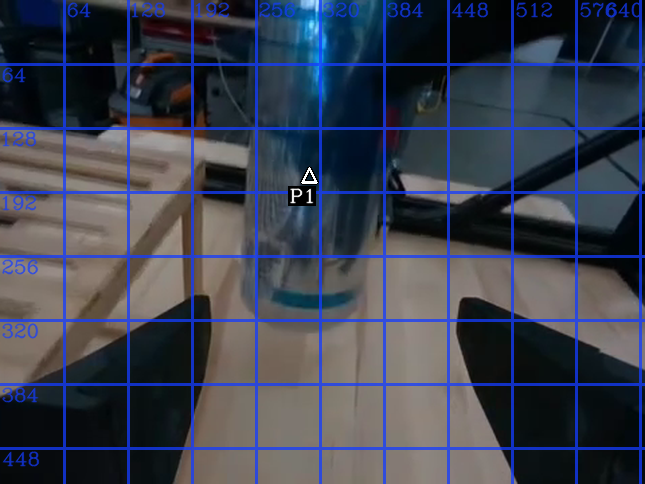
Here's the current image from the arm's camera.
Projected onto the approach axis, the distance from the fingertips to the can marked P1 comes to 5.8 cm.
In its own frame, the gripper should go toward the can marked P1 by 0.9 cm to the left and 2.6 cm up.
